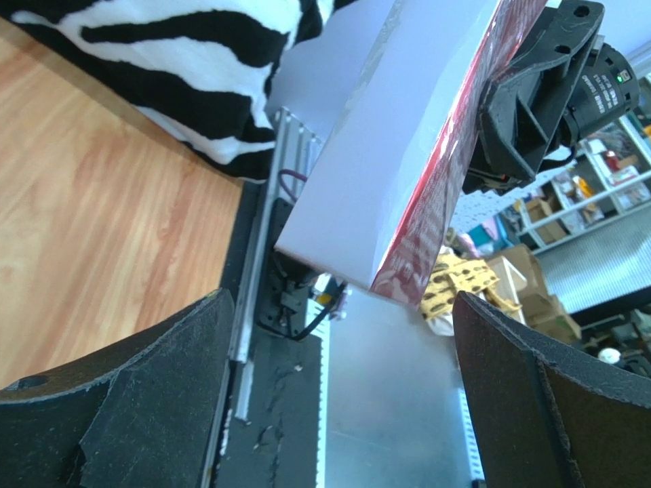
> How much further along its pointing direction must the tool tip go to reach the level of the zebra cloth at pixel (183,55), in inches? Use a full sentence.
The remaining forward travel before the fingers are even with the zebra cloth at pixel (183,55) is 13.1 inches.
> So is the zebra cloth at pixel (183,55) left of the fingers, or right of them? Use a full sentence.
The zebra cloth at pixel (183,55) lies to the gripper's left.
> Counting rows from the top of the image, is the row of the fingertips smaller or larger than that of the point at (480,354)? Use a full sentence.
The row number is smaller for the fingertips.
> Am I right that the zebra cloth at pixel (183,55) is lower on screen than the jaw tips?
No.
